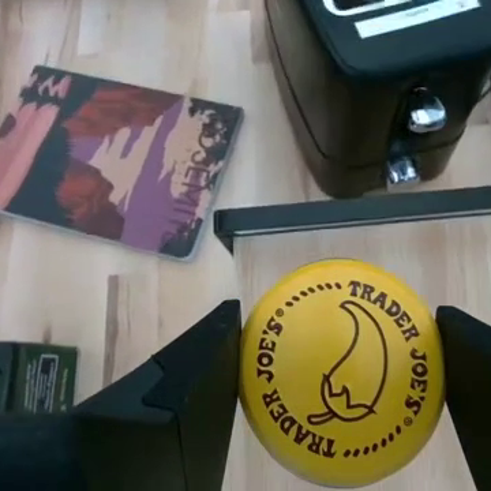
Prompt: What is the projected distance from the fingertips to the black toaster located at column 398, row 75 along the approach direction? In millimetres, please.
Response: 174 mm

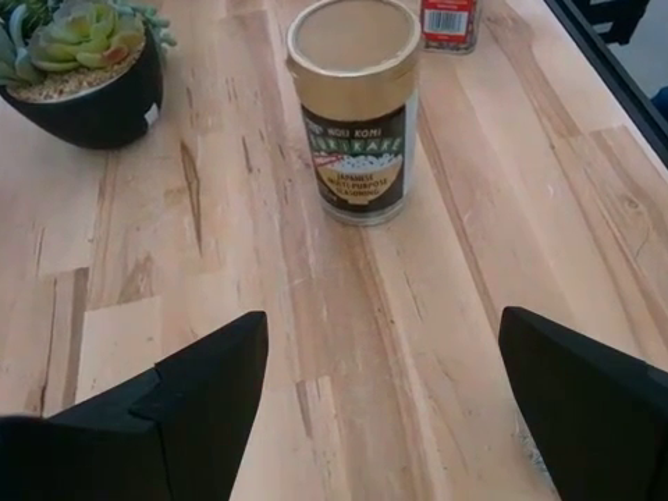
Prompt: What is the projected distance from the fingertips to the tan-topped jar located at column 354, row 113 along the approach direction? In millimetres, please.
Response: 109 mm

